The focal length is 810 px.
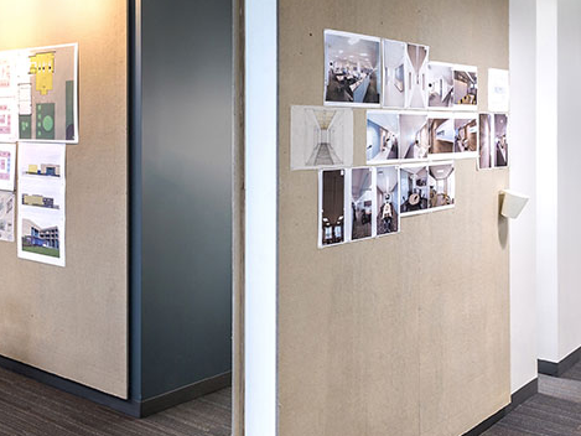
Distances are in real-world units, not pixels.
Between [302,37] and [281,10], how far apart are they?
0.16 meters

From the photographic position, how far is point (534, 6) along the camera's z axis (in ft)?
16.3

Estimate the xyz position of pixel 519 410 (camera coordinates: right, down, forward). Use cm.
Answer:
(117, 103, 489)

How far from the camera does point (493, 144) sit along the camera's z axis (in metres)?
4.49

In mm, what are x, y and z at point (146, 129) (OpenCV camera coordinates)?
(-771, -472, 4244)

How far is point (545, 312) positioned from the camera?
18.0ft

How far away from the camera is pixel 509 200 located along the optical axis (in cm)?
459

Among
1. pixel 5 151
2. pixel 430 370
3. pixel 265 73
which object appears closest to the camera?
pixel 265 73

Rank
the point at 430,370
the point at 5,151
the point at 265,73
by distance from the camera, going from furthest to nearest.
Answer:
the point at 5,151 → the point at 430,370 → the point at 265,73

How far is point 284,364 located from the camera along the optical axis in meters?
3.00

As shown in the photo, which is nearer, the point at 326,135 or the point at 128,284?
the point at 326,135

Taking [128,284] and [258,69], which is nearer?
[258,69]

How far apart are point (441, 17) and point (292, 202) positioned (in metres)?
1.44

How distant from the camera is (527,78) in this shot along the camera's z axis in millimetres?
4921

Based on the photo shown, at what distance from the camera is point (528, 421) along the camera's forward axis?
15.5 ft

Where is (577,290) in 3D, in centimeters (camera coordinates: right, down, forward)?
(175, 44, 585)

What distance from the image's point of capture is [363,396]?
3472mm

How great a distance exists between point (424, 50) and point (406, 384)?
147 centimetres

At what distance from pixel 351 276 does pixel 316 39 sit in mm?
943

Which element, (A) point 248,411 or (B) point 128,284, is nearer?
(A) point 248,411

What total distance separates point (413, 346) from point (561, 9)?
262cm

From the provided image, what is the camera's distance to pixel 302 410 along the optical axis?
10.2 ft

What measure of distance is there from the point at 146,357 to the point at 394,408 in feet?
4.39
